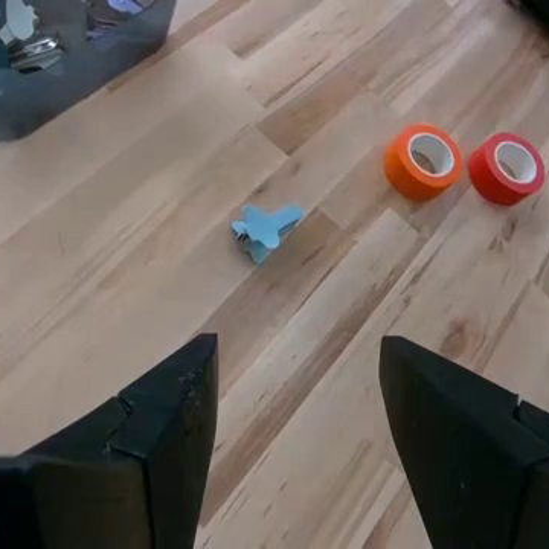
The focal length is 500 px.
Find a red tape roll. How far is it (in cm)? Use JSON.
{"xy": [507, 173], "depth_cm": 43.7}
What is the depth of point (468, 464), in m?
0.07
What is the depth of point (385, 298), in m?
0.39
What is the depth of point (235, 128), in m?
0.41
